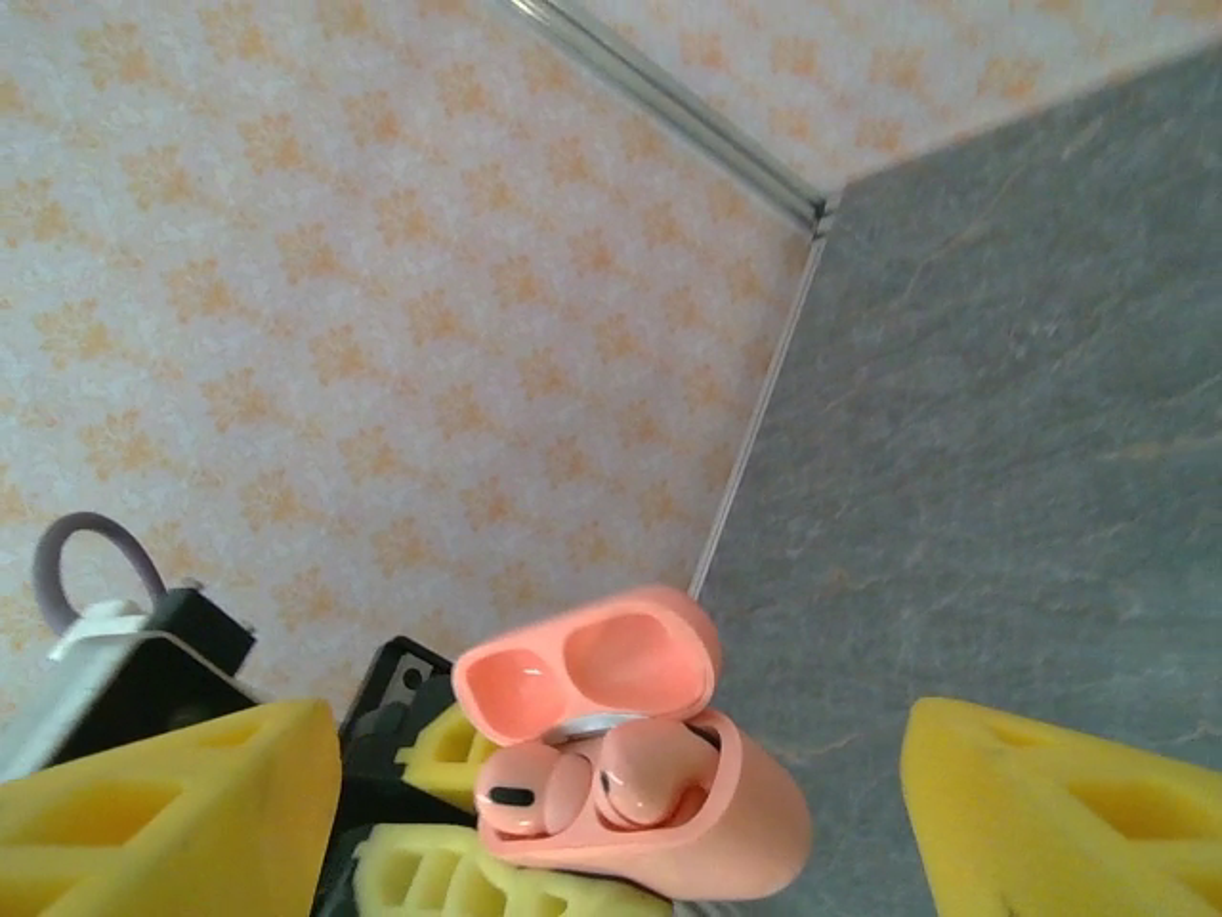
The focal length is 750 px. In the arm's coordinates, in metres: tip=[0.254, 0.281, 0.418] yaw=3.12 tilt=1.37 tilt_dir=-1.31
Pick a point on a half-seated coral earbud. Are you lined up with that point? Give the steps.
Half-seated coral earbud: at (655, 763)
Spot straight below the gripper: (762, 776)
Gap right in the image: about -0.013 m
Gap up in the image: about 0.004 m
Image right, in the arm's axes = (cos(yaw), sin(yaw)) = (cos(3.12), sin(3.12)) = (-1.000, 0.022)
Image up, in the arm's axes = (-sin(yaw), cos(yaw)) = (-0.022, -1.000)
Move = gap right * image right + gap up * image up = -0.013 * (-1.000, 0.022) + 0.004 * (-0.022, -1.000) = (0.013, -0.004) m
New position = tip + move = (0.254, 0.281) + (0.013, -0.004) = (0.267, 0.277) m
Length of the move = sqrt(0.013^2 + (-0.004)^2) = 0.014 m
Lined up (within 0.02 m)? 0.014 < 0.02, so yes
